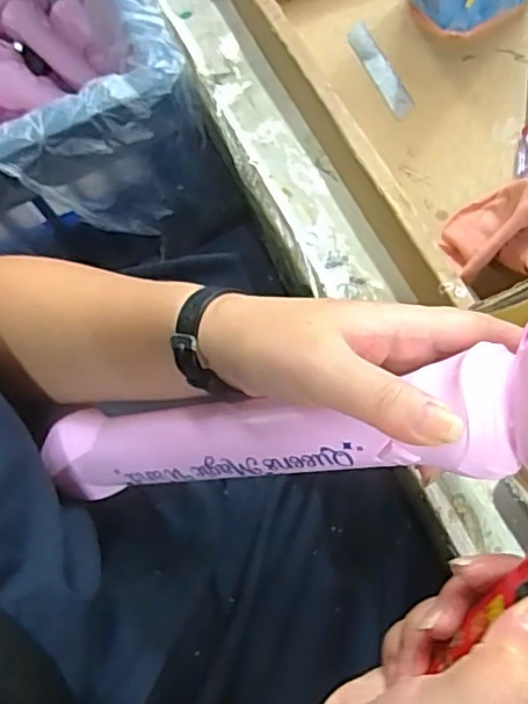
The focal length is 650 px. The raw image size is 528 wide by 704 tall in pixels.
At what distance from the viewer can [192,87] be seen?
0.518 meters

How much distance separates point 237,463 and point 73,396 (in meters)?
0.124

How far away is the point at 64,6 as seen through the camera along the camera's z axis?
89.0 centimetres

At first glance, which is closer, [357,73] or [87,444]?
[87,444]

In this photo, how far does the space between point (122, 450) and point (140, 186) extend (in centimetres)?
28.3

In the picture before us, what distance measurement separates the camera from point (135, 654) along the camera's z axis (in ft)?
1.135

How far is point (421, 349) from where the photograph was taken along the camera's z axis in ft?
0.849

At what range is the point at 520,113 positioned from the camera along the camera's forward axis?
0.445m

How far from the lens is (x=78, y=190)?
55.3 centimetres

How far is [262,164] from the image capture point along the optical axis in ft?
1.548

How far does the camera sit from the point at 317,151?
471 millimetres

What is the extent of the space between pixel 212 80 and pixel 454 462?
1.296ft

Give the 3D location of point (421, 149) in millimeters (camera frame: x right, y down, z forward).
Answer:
(113, -139, 445)

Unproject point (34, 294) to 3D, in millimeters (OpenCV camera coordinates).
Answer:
(-112, -28, 370)

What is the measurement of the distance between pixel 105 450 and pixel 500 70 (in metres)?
0.380

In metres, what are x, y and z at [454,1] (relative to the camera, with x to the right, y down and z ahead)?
(0.139, -0.247, 0.460)

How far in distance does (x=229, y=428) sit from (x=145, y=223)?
12.03 inches

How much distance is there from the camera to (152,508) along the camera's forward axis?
43.0cm

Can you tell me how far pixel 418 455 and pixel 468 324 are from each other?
0.188ft
